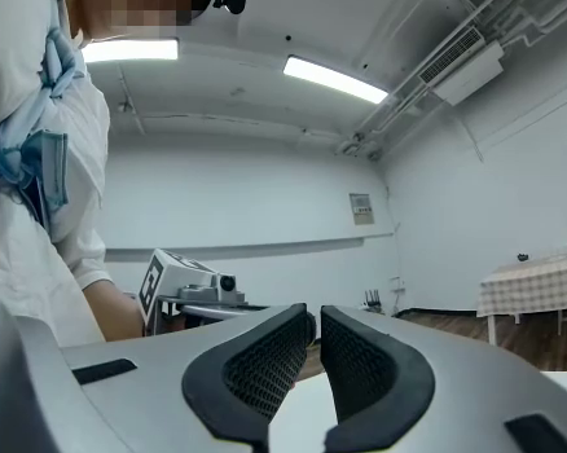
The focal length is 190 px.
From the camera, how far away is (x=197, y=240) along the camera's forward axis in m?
2.23

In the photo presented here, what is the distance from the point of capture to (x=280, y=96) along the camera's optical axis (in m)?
2.19

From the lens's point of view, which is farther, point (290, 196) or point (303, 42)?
point (290, 196)

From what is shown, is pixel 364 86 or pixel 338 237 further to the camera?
pixel 338 237

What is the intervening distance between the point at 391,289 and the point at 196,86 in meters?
4.01

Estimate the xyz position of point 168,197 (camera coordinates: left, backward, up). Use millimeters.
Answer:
(1394, -2226, 328)

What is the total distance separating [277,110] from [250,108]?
37.1cm

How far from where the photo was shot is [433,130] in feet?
7.03

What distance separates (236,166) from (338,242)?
1.80 metres

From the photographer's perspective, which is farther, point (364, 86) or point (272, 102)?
point (272, 102)

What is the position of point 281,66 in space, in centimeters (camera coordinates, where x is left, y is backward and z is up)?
(7.2, -167.0, 166.5)

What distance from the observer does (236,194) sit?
2.46m

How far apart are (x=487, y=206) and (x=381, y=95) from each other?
186.4 centimetres

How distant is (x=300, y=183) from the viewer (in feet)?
9.01

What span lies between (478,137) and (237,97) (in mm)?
3134

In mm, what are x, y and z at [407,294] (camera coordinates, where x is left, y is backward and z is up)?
(-2028, -2813, -1192)

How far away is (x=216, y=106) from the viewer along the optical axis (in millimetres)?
2158

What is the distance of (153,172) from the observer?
2.22 metres

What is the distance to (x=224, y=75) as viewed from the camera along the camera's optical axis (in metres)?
1.84

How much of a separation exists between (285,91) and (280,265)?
222.5 centimetres

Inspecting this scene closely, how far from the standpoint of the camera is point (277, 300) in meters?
2.40

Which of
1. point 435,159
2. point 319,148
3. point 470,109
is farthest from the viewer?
point 319,148

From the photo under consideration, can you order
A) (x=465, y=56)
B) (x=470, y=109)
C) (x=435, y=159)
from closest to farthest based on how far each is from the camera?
(x=465, y=56), (x=470, y=109), (x=435, y=159)
